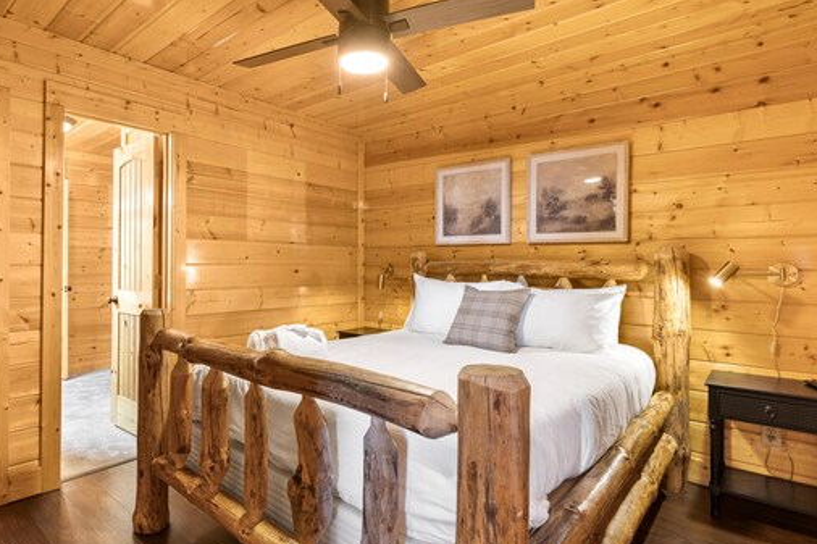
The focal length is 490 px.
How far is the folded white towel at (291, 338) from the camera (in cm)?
209.0
